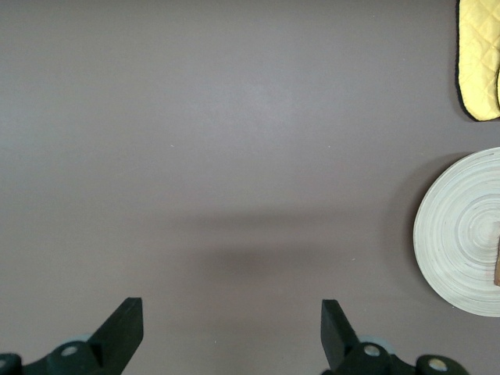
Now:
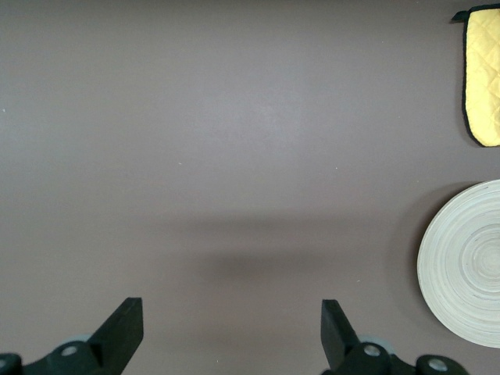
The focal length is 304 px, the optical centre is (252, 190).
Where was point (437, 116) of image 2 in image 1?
[430, 90]
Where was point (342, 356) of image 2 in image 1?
on the gripper
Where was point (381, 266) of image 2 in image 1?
[378, 241]
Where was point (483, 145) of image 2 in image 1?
[477, 119]
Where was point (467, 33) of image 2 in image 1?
[460, 5]
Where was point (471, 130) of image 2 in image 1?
[464, 104]
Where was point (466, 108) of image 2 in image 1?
[460, 82]
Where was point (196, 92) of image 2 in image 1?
[189, 74]
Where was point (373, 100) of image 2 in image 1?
[365, 76]
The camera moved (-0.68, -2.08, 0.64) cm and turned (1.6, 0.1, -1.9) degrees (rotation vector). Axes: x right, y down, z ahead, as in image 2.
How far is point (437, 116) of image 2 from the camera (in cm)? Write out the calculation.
Same point in image 1: (430, 90)
Lens distortion: small
With the camera's turn undone = (430, 90) rotated by (-1.6, -0.1, 1.9) degrees = (431, 105)
Shift in y = 105 − 116 = -11 px
Pixels from centre = 105 − 190 = -85 px
Depth = (focal length × move down − pixels from centre × move ahead) / shift = (304 × (-2.08) − (-85) × 0.64) / (-11) = (-632.32 − (-54.4)) / (-11) = -577.92 / (-11) = 52.5 cm
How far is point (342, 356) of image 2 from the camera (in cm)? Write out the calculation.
Same point in image 1: it moves with the camera, so can't triangulate
Depth by eye ≈ 11.3 cm
